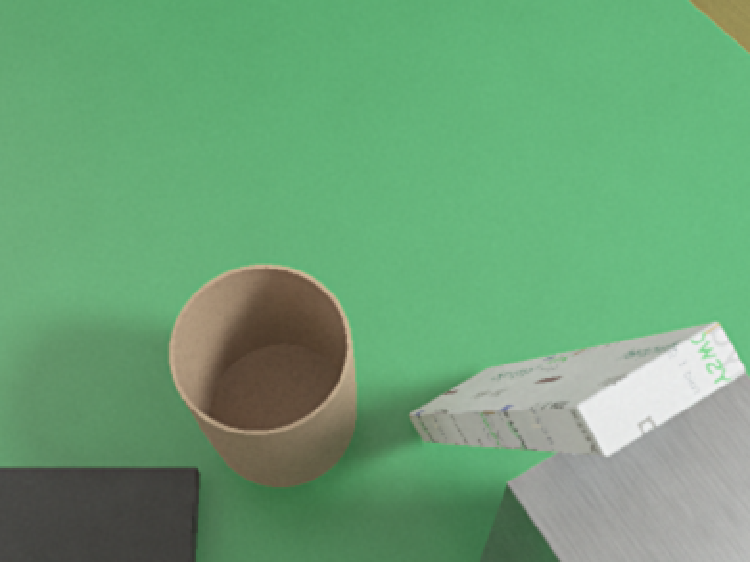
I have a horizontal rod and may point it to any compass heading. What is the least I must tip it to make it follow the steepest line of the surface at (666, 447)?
0 degrees.

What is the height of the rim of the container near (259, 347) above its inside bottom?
85 mm.

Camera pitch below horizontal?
64 degrees.

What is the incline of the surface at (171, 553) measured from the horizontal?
0 degrees.

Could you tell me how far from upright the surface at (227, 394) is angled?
89 degrees.

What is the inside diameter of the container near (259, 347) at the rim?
75 mm.

